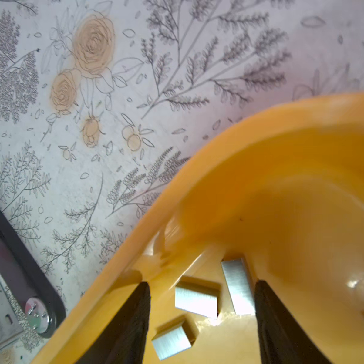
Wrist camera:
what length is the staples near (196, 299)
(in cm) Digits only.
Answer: 2.6
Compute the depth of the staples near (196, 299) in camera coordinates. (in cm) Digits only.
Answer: 11.6
